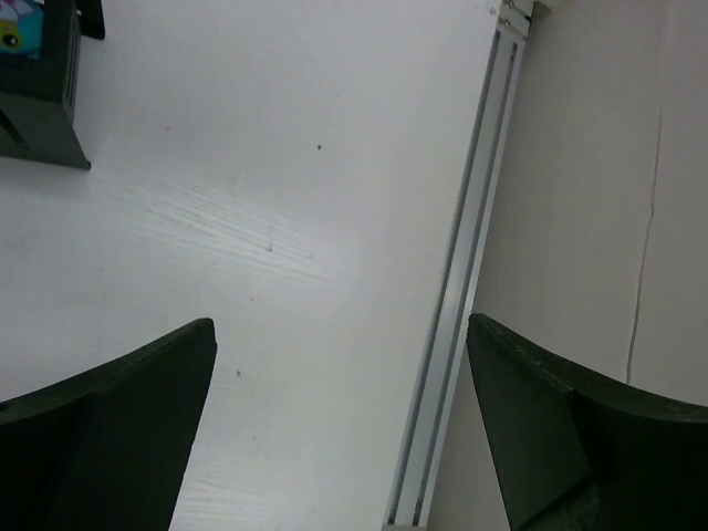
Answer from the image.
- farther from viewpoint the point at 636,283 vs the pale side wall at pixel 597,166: the pale side wall at pixel 597,166
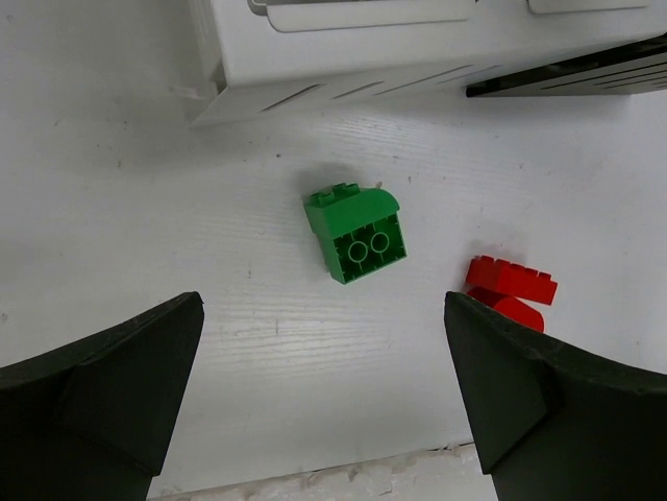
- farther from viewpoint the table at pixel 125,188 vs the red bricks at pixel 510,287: the red bricks
